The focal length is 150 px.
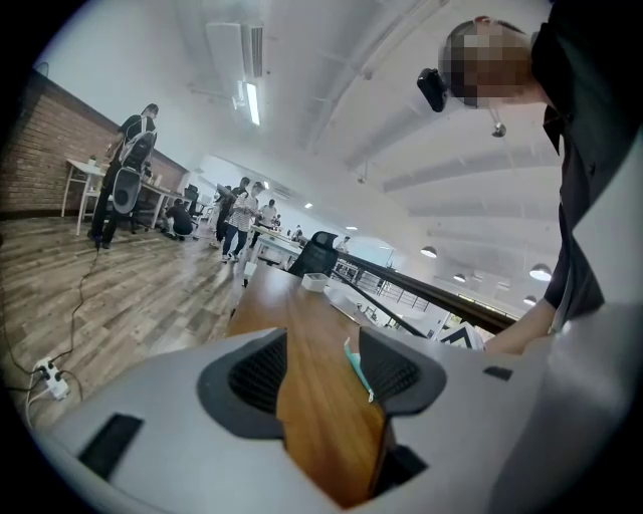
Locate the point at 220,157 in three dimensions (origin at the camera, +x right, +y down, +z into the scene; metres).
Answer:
(-2.769, -2.658, 3.242)

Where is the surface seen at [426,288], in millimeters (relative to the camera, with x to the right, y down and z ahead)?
(506, 168, 636)

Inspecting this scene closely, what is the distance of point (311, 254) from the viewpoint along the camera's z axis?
5.025ft

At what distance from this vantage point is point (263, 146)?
346.9 centimetres

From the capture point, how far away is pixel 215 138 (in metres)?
3.017

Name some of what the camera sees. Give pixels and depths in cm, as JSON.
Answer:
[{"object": "pouch", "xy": [354, 364], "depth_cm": 30.8}]

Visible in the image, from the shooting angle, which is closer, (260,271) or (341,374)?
(341,374)

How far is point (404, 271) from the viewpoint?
518.3 cm

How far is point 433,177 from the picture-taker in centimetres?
288.7

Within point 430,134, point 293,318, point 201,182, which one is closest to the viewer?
point 293,318

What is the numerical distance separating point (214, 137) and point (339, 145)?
3435mm

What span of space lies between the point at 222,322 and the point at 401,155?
171.07 inches

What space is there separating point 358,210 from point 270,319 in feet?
15.383

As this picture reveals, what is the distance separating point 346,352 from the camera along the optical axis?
1.184ft

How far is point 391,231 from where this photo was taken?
4.978 meters

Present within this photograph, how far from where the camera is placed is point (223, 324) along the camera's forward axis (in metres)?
1.154

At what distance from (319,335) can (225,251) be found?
299.5cm

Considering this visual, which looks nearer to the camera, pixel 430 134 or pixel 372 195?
pixel 430 134
